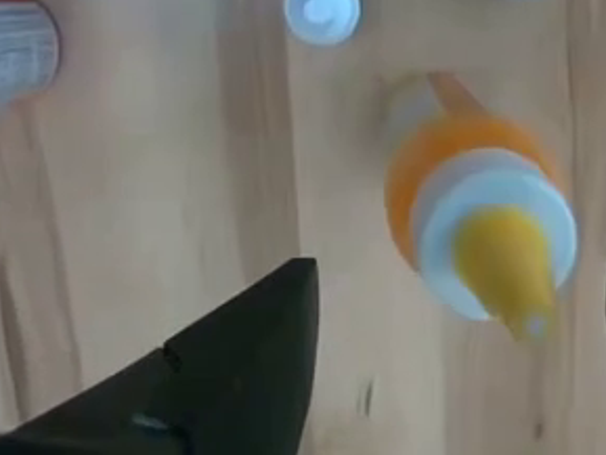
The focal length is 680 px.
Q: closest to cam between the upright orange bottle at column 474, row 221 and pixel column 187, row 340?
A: pixel column 187, row 340
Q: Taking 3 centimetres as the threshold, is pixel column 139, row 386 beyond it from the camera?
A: Yes.
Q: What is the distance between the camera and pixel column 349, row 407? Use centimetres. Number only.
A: 23
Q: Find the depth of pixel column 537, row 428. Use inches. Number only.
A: 9
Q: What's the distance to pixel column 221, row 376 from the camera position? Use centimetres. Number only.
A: 7
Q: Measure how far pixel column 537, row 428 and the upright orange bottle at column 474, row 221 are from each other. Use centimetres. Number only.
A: 15
